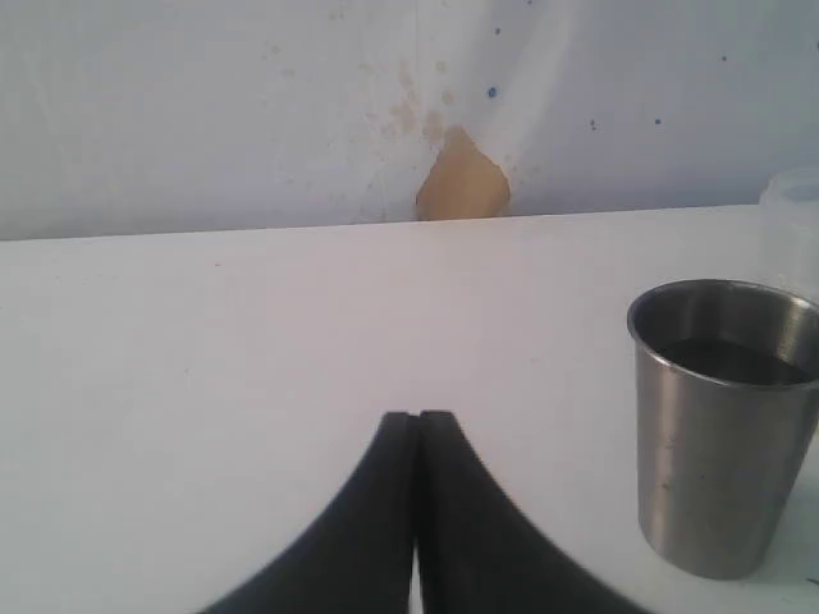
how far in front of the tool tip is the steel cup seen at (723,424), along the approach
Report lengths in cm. 11.5 centimeters
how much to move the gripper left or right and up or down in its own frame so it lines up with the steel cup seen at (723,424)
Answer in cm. Right: 12.3 centimeters, then down: 7.1 centimeters
